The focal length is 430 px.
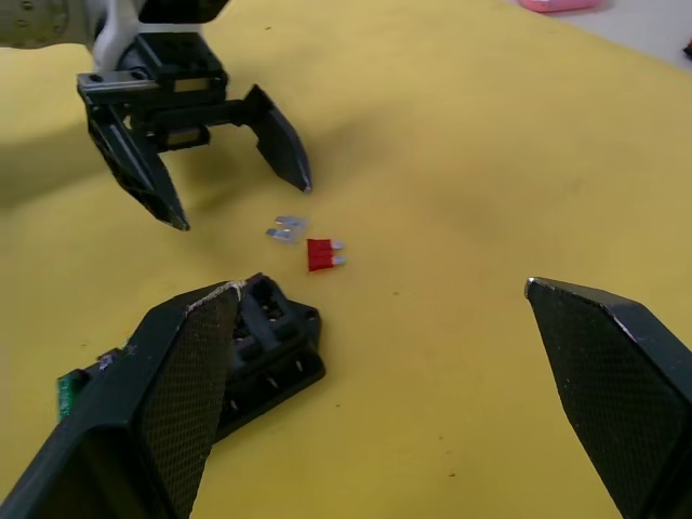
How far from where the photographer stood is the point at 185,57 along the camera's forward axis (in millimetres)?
222

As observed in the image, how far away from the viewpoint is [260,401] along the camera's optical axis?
17.2 centimetres

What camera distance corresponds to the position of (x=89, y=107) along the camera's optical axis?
20.3 centimetres

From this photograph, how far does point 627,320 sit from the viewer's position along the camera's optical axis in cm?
7.0

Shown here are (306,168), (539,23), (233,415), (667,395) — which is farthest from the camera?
(539,23)

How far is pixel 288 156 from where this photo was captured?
251mm

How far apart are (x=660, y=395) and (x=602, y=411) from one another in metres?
0.015

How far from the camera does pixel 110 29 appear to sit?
0.220 m

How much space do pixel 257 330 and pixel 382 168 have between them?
0.464ft

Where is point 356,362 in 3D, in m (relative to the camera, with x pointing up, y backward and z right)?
(-0.048, -0.187, 0.004)

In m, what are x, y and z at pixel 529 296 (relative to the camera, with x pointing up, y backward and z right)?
(-0.010, -0.103, 0.045)

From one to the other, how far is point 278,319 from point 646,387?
12.9 cm

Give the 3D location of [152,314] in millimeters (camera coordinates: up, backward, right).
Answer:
(-10, -74, -34)

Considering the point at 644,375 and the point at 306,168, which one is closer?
the point at 644,375

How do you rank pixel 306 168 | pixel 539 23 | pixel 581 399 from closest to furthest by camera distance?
pixel 581 399, pixel 306 168, pixel 539 23

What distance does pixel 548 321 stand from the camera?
0.094 m

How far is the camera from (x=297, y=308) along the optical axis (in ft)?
0.608

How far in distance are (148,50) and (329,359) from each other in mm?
180

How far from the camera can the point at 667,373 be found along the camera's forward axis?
60 millimetres

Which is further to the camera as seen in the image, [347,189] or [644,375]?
[347,189]

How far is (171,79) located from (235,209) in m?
0.076

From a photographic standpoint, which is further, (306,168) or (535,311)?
(306,168)

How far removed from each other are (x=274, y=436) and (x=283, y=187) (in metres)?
0.146
